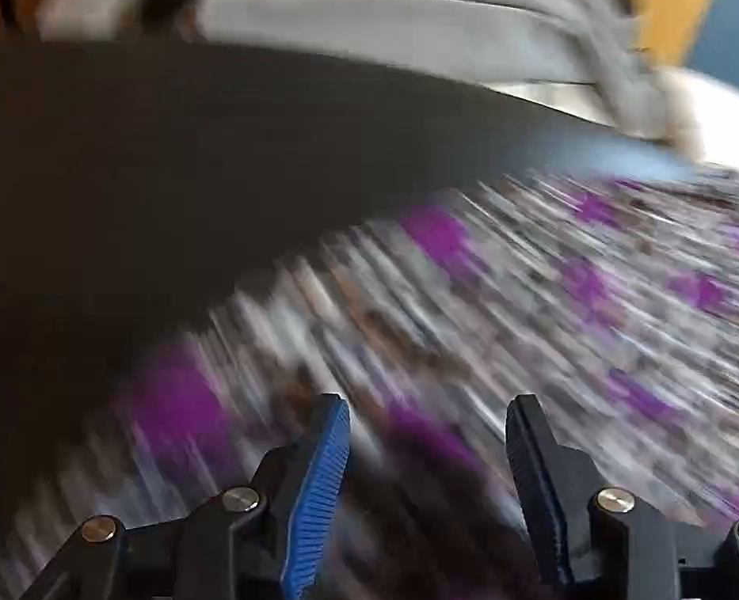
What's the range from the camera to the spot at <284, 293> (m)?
~0.16 meters
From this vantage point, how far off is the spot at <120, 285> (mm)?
~159 millimeters
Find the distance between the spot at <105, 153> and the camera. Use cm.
~19 centimeters
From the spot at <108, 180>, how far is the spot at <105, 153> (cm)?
~2 centimeters
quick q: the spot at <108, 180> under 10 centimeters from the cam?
no
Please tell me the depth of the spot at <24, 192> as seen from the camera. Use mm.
~174 millimeters
